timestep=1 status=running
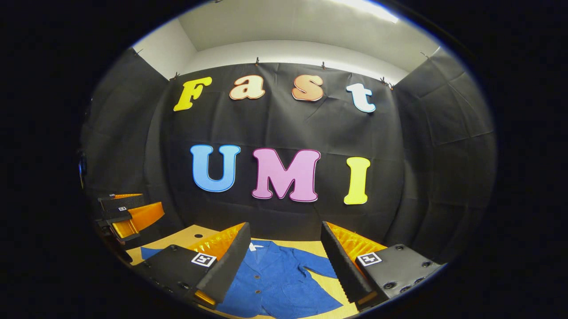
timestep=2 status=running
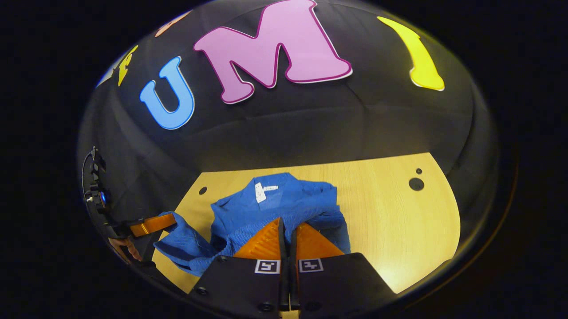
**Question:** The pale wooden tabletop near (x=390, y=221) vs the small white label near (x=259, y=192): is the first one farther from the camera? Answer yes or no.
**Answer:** No.

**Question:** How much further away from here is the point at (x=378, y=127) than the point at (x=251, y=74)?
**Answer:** by 5.1cm

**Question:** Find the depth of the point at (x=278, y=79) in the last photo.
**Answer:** Its depth is about 29.3cm.

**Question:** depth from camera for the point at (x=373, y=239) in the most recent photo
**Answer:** Estimated at 23.8cm.

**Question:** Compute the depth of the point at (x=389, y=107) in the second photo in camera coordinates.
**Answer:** Estimated at 27.8cm.

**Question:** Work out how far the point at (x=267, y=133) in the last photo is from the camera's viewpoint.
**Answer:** Maybe 44.6cm.

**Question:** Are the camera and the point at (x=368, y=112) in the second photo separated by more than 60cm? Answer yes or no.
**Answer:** No.

